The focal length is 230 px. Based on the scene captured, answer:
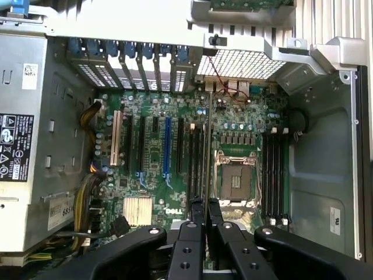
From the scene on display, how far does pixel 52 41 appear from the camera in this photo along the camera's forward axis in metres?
0.235

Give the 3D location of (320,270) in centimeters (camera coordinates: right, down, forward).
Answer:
(4.7, 4.5, 8.0)

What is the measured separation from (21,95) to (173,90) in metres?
0.207

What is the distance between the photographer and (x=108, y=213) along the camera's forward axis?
358 millimetres

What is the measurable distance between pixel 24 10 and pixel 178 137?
0.243m

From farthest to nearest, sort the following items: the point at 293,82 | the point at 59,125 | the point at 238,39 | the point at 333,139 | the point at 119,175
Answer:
the point at 119,175
the point at 293,82
the point at 333,139
the point at 59,125
the point at 238,39

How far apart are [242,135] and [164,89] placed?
0.493ft

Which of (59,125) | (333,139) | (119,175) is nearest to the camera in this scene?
(59,125)

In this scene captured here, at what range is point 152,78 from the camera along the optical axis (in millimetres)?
324

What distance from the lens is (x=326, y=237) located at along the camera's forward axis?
28.9 cm

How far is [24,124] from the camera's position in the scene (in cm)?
21.8

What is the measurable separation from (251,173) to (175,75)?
7.87 inches

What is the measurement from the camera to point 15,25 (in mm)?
223

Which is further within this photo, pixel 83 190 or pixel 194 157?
pixel 194 157

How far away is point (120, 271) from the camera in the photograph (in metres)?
0.085

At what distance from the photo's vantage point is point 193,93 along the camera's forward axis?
1.267ft

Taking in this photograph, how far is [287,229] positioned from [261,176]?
0.096m

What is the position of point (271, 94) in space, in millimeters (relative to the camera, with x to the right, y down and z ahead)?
(147, -82, 392)

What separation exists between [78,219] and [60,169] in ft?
0.211

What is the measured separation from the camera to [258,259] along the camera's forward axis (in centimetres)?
8.0

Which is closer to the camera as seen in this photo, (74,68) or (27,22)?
(27,22)

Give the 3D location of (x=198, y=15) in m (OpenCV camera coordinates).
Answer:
(0.023, -0.226, 0.405)

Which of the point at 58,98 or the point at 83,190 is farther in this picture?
the point at 83,190
